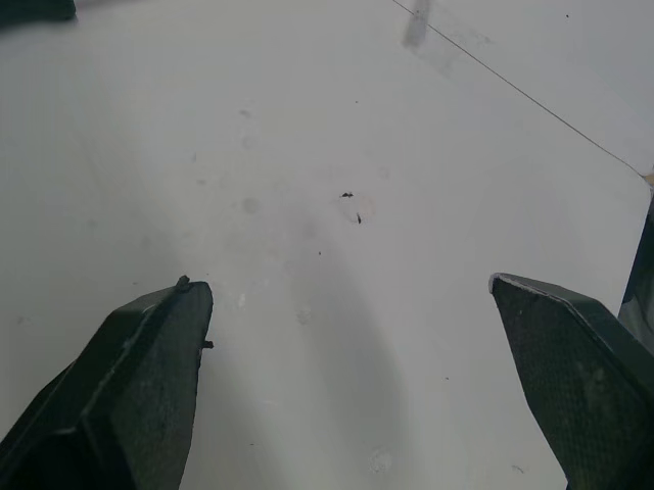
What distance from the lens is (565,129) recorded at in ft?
0.694

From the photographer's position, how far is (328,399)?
13.4cm

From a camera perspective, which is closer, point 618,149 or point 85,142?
point 85,142

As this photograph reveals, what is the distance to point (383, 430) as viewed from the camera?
13.4 centimetres

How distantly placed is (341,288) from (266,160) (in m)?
0.058

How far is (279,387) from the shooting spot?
131 millimetres

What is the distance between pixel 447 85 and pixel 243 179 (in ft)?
0.382

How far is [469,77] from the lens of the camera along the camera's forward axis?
0.206 meters

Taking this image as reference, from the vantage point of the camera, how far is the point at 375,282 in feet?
0.500

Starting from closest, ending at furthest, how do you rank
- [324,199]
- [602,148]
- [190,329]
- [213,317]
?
[190,329]
[213,317]
[324,199]
[602,148]

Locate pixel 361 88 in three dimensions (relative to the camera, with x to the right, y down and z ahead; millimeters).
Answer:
(15, -72, 184)

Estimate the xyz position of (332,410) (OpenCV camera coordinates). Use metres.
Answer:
(0.002, 0.054, 0.132)

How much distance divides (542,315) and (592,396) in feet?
0.058

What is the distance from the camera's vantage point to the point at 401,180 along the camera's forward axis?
172mm

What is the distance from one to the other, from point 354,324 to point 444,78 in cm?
13.5

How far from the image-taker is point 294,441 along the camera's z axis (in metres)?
0.126

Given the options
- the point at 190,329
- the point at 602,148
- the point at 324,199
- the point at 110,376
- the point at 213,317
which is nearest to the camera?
the point at 110,376

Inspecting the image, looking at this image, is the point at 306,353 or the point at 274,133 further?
the point at 274,133

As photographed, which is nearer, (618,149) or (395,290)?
(395,290)

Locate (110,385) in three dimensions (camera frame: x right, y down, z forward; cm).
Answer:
(-3.1, 2.0, 5.7)

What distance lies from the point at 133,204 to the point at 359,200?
0.276 feet

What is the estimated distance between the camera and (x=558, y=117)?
0.701ft

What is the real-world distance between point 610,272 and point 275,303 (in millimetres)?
159
